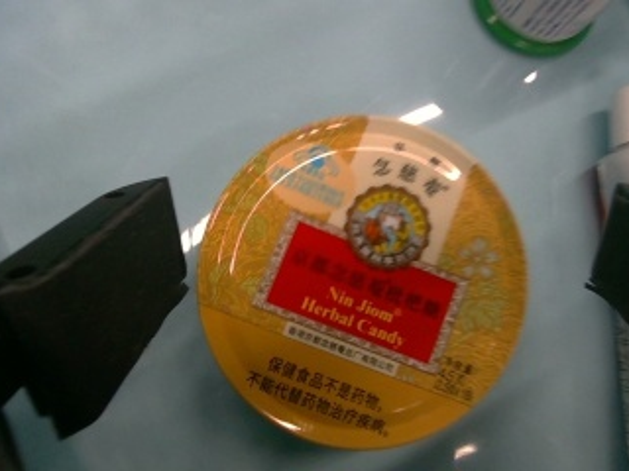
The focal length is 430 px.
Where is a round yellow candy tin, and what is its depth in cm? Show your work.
Location: (364, 277)
Endpoints: (199, 282), (525, 282)
Size in the image = 525 - 199 = 326 px
True size ~ 6.9 cm
Depth = focal length * true size / size in the image = 430 * 6.9 / 326 = 9.1 cm
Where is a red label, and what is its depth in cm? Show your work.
Location: (384, 307)
Endpoints: (282, 262), (443, 324)
Size in the image = sqrt((443 - 282)**2 + (324 - 262)**2) = 173 px
True size ~ 3.6 cm
Depth = focal length * true size / size in the image = 430 * 3.6 / 173 = 8.9 cm
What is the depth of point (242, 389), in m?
0.086
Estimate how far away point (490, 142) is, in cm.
12.1
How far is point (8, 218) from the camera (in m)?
0.104
